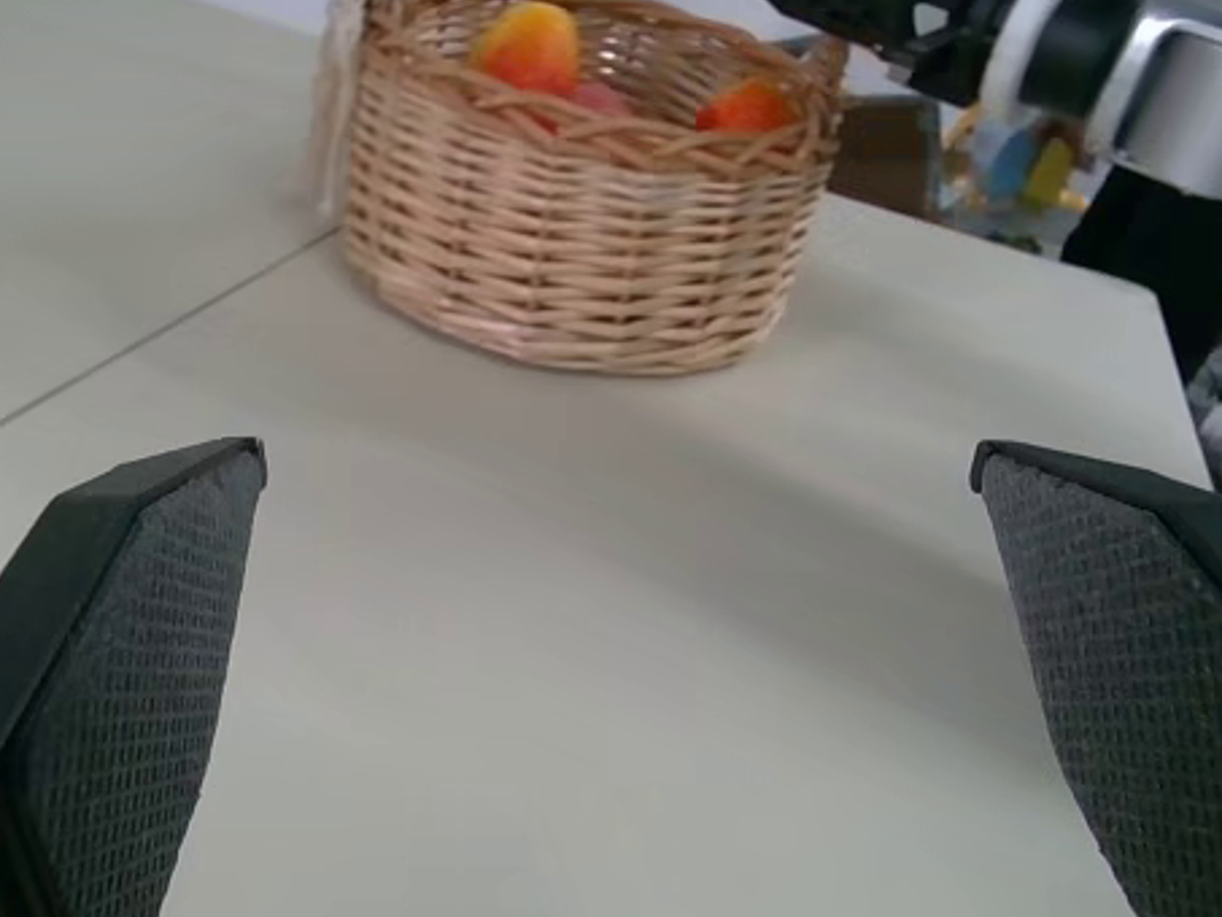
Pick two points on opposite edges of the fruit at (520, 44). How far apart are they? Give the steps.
True span ≈ 4.0 cm
Edges: (482, 38), (578, 53)
Apparent span = √((578 − 482)² + (53 − 38)²) = 97 px
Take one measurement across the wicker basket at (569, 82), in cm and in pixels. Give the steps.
True span ≈ 19.5 cm
Edges: (339, 4), (826, 171)
Apparent span = √((826 − 339)² + (171 − 4)²) = 515 px
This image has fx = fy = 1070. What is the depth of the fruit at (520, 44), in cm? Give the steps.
Distance from the camera = focal length × true span ÷ apparent span = 1070 × 4.0 ÷ 97 = 44.1 cm
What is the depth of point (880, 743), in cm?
26.8
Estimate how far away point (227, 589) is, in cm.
9.4
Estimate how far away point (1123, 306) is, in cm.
58.9
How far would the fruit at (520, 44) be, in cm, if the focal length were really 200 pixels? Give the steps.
Distance from the camera = focal length × true span ÷ apparent span = 200 × 4.0 ÷ 97 = 8.2 cm
